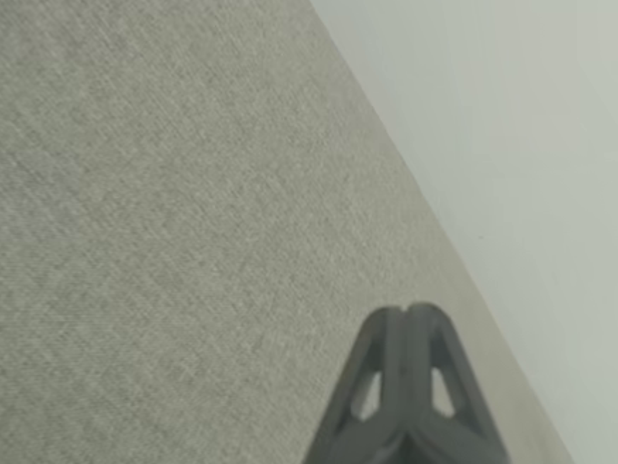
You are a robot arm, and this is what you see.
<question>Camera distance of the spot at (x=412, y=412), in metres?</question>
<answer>0.082 metres</answer>
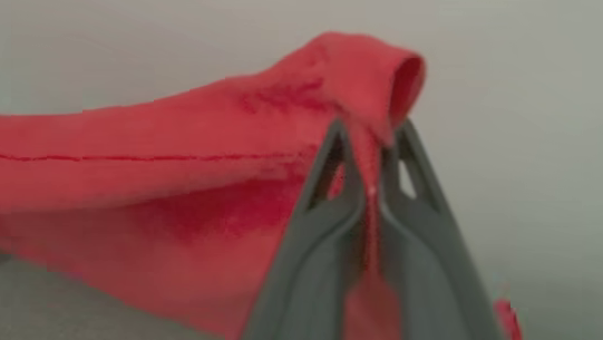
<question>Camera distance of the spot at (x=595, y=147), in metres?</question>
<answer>0.326 metres</answer>
